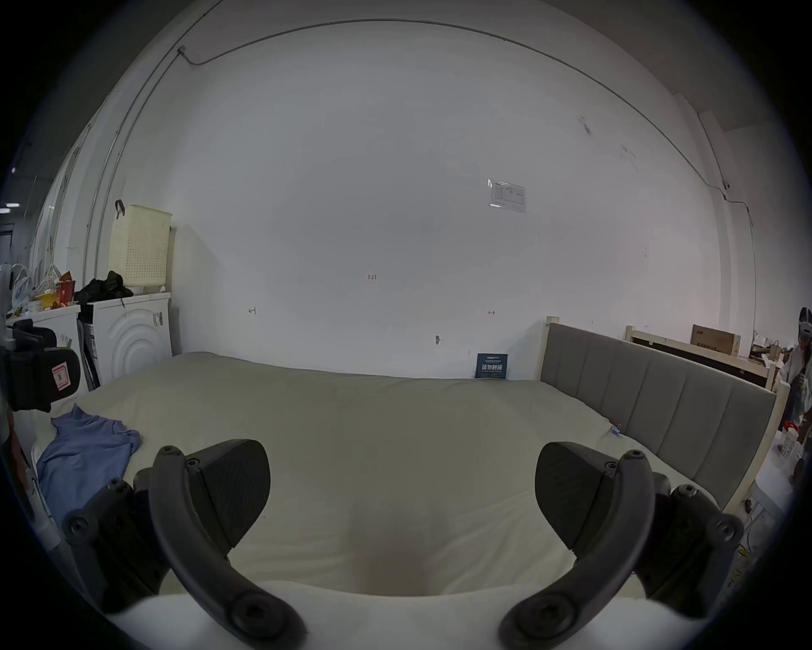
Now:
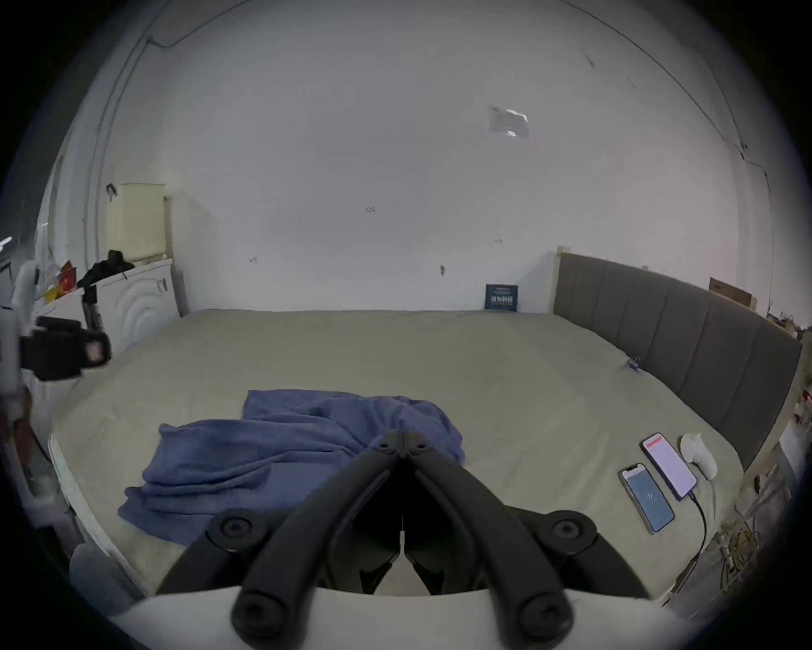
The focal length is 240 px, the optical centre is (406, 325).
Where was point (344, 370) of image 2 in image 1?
[346, 442]
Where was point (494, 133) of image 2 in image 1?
[492, 207]
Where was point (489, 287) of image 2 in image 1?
[480, 356]
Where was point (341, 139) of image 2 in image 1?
[349, 202]
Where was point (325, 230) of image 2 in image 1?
[326, 292]
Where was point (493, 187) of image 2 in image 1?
[488, 260]
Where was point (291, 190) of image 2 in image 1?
[296, 247]
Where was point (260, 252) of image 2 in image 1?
[260, 304]
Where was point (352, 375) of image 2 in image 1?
[354, 448]
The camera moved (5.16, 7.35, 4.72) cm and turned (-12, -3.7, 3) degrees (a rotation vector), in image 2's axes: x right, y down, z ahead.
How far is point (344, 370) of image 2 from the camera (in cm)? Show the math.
Match in image 1: (346, 442)
Lens distortion: too large to triangulate
Estimated depth ≈ 58.4 cm
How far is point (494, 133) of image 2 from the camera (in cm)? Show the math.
Match in image 1: (492, 207)
Lens distortion: too large to triangulate
Estimated depth ≈ 86.2 cm
